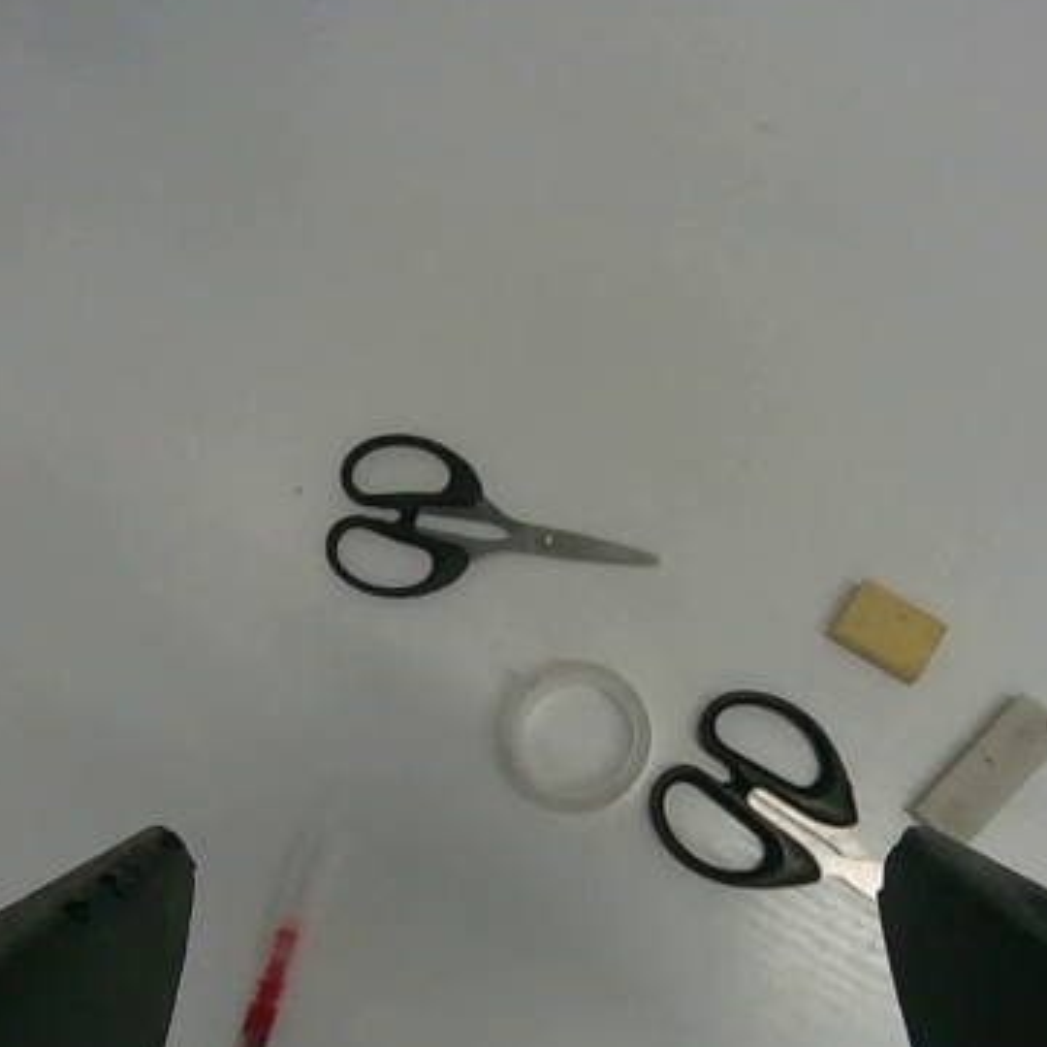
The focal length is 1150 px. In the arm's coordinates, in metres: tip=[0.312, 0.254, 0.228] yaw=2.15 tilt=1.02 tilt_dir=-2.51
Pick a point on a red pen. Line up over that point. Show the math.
Red pen: pixel (312, 850)
Where the gripper would land: (612, 870)
Error right in the image ≈ -0.103 m
Error up in the image ≈ 0.009 m
Image right, in the arm's axes = (cos(yaw), sin(yaw)) = (cos(2.15), sin(2.15)) = (-0.547, 0.837)
Image up, in the arm's axes = (-sin(yaw), cos(yaw)) = (-0.837, -0.547)
Move = error right * image right + error up * image up = -0.103 * (-0.547, 0.837) + 0.009 * (-0.837, -0.547) = (0.049, -0.091) m
Goal = tip + move = (0.312, 0.254) + (0.049, -0.091) = (0.361, 0.163) m
Length of the move = sqrt(0.049^2 + (-0.091)^2) = 0.103 m
Lined up before the move (within 0.02 m)? 0.103 >= 0.02, so no
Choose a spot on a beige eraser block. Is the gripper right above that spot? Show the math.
Beige eraser block: pixel (879, 626)
Where the gripper would land: (612, 870)
Error right in the image ≈ 0.091 m
Error up in the image ≈ 0.078 m
Image right, in the arm's axes = (cos(yaw), sin(yaw)) = (cos(2.15), sin(2.15)) = (-0.547, 0.837)
Image up, in the arm's axes = (-sin(yaw), cos(yaw)) = (-0.837, -0.547)
Move = error right * image right + error up * image up = 0.091 * (-0.547, 0.837) + 0.078 * (-0.837, -0.547) = (-0.115, 0.034) m
Goal = tip + move = (0.312, 0.254) + (-0.115, 0.034) = (0.197, 0.288) m
Length of the move = sqrt((-0.115)^2 + 0.034^2) = 0.120 m
Lined up (within 0.02 m)? 0.120 >= 0.02, so no
